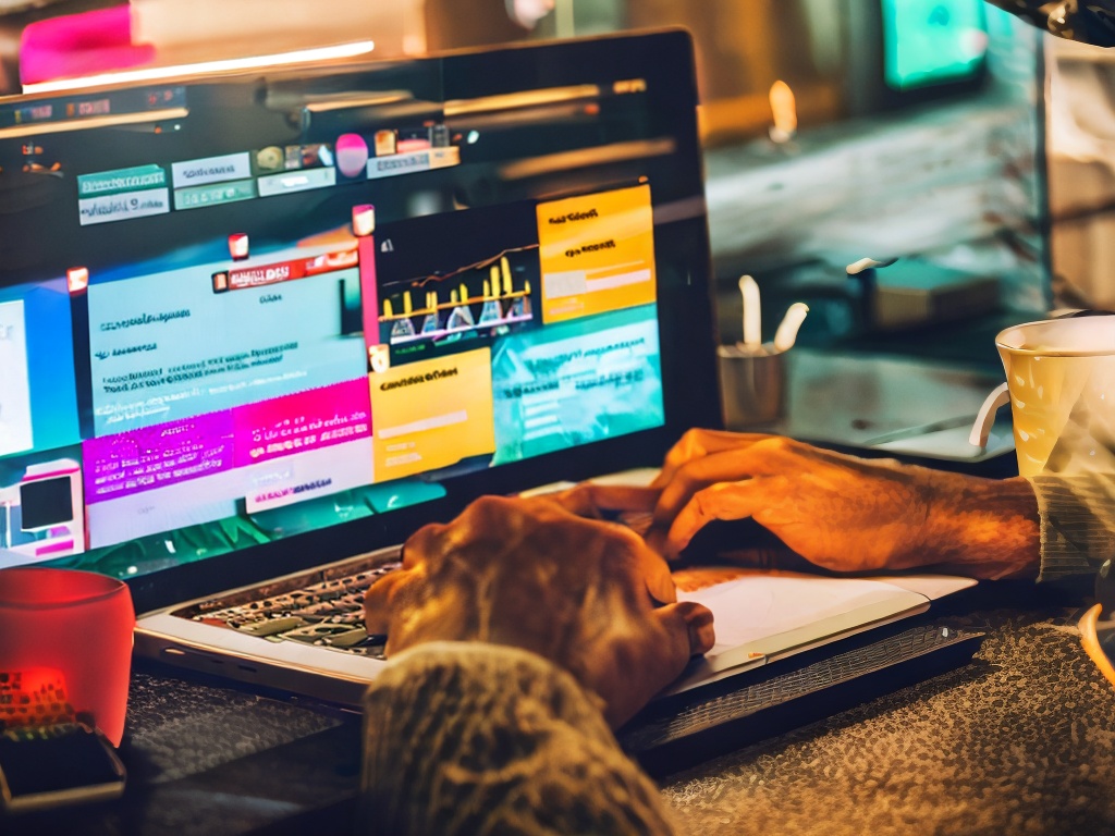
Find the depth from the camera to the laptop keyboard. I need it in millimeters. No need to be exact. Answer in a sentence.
The laptop keyboard lies at roughly 1042 millimeters from the camera.
